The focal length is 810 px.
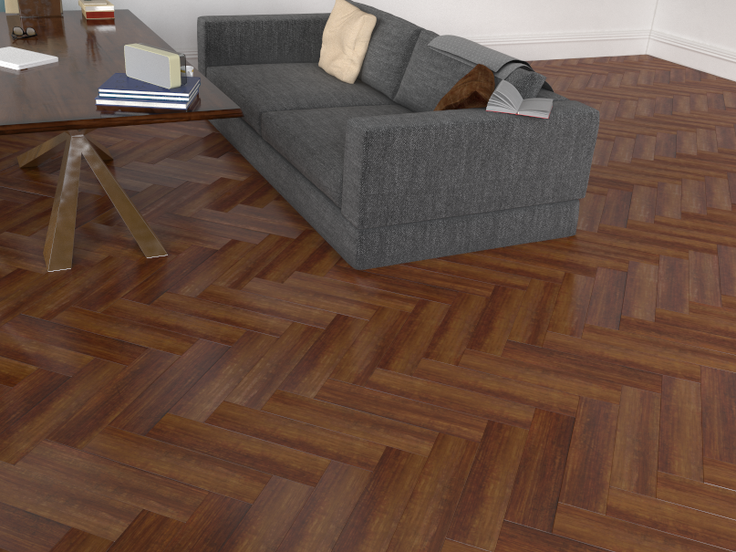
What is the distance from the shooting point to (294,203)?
4189mm

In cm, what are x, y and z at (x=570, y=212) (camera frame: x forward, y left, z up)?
(403, -100, 32)

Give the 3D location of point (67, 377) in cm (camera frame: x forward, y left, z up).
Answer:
(275, 103, -35)

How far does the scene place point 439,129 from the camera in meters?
3.47

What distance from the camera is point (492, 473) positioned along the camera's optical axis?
8.06 feet

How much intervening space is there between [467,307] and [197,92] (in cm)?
141

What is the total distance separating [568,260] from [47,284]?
2335 millimetres

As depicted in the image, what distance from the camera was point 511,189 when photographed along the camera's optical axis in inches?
149

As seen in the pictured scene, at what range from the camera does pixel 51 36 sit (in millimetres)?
4082

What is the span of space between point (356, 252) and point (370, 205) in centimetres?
23

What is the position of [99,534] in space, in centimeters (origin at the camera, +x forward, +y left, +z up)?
(213, 71, -69)

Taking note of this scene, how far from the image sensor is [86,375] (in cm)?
277

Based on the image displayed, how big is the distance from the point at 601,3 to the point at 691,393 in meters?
5.97

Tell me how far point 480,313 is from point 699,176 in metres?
2.45

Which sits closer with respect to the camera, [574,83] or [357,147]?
[357,147]

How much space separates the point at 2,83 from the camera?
324cm

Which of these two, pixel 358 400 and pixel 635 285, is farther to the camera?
pixel 635 285

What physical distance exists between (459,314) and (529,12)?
5.15m

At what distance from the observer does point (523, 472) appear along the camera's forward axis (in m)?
2.47

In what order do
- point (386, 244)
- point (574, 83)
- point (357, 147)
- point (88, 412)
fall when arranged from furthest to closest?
point (574, 83) > point (386, 244) > point (357, 147) > point (88, 412)

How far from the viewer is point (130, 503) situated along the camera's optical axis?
88.3 inches

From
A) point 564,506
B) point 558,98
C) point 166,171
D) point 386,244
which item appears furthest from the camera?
point 166,171

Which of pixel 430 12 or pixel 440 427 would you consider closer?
pixel 440 427
